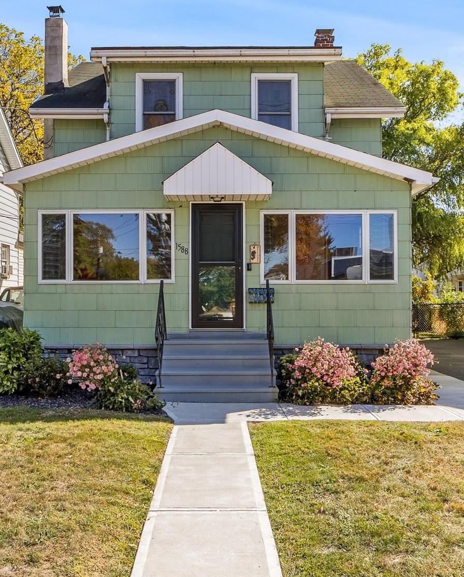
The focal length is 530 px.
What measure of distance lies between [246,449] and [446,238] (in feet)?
61.4

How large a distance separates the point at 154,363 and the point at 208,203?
3010mm

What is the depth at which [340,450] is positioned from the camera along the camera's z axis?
546cm

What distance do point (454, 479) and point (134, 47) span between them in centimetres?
990

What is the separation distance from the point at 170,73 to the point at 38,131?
15226 mm

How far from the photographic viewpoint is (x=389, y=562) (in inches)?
129

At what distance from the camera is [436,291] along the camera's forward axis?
96.7 feet

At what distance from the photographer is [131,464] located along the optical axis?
16.5ft

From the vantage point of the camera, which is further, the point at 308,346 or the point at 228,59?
the point at 228,59

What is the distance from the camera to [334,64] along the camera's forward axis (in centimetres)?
1405

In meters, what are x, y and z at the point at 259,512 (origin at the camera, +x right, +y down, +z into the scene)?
(0.21, 1.74, 4.11)

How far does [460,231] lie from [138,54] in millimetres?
16101

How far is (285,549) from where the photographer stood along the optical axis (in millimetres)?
3485

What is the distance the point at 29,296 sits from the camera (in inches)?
376

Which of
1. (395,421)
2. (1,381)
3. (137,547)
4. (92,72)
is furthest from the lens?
(92,72)

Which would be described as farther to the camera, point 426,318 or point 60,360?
point 426,318

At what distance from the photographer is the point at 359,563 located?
325cm

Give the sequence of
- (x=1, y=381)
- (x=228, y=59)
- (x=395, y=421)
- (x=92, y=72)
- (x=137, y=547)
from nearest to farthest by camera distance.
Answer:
1. (x=137, y=547)
2. (x=395, y=421)
3. (x=1, y=381)
4. (x=228, y=59)
5. (x=92, y=72)

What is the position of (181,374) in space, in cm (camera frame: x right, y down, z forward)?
(-80, 136, 841)

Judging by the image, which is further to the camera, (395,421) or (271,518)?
(395,421)

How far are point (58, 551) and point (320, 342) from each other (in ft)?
19.8

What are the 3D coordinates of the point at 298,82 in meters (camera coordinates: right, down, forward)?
(1.41, -4.35, 11.41)

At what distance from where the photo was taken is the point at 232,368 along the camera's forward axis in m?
8.63
